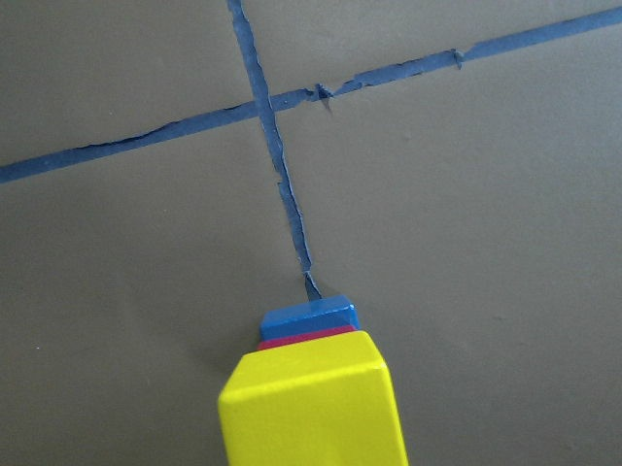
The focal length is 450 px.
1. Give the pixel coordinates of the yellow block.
(x=311, y=407)
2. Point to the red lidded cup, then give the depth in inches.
not in frame
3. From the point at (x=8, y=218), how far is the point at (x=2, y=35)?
4.4 in
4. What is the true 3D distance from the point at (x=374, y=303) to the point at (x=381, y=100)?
5.0 in
